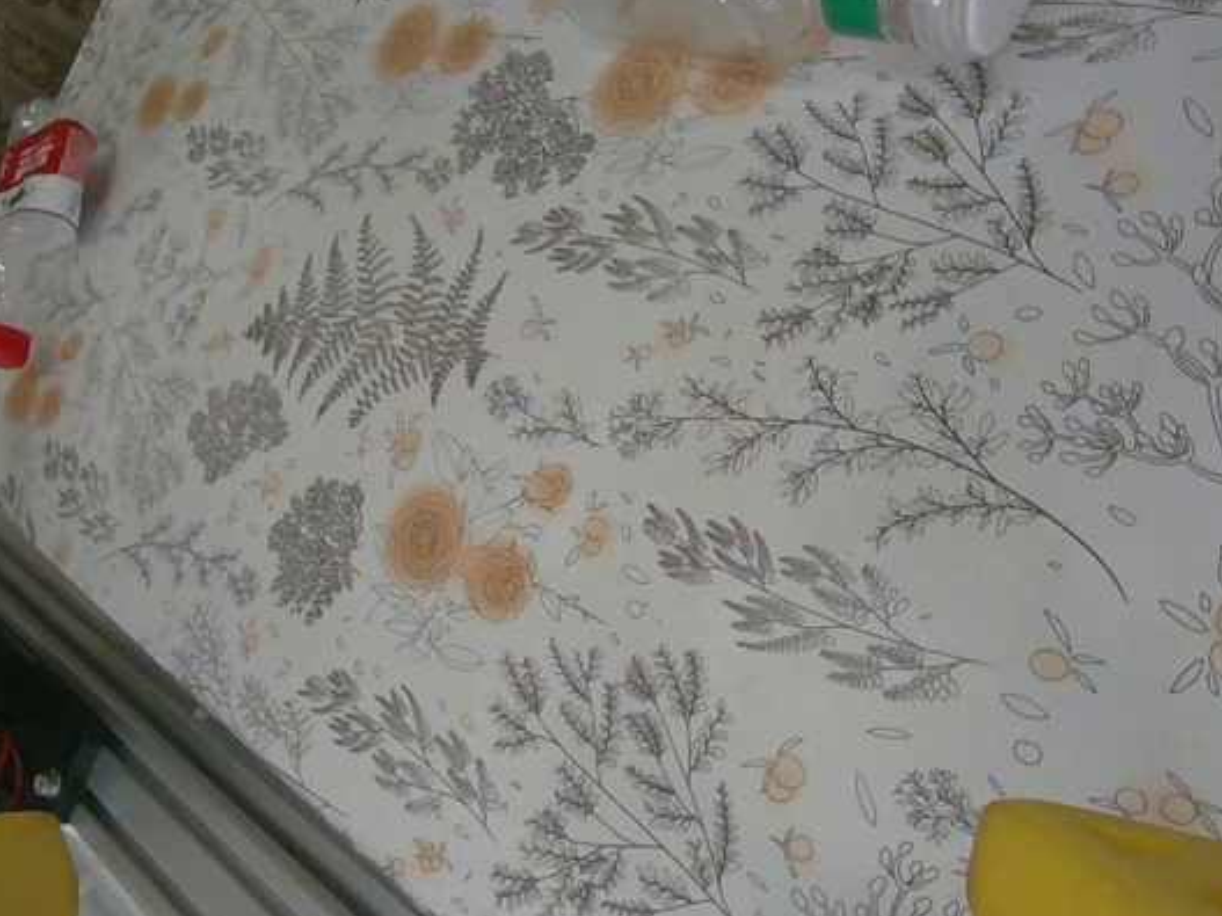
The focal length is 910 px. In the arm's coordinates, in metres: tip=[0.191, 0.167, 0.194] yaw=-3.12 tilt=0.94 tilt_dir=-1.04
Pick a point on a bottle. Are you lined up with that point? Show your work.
Bottle: at (715, 3)
Where the gripper would land, going straight down: (901, 832)
Error right in the picture: about -0.017 m
Error up in the picture: about 0.289 m
Picture right, in the arm's axes = (cos(yaw), sin(yaw)) = (cos(-3.12), sin(-3.12)) = (-1.000, -0.022)
Picture up, in the arm's axes = (-sin(yaw), cos(yaw)) = (0.022, -1.000)
Move = error right * picture right + error up * picture up = -0.017 * (-1.000, -0.022) + 0.289 * (0.022, -1.000) = (0.023, -0.289) m
Target = tip + move = (0.191, 0.167) + (0.023, -0.289) = (0.214, -0.122) m
Distance to move = sqrt(0.023^2 + (-0.289)^2) = 0.290 m
Lined up (within 0.02 m)? 0.290 >= 0.02, so no
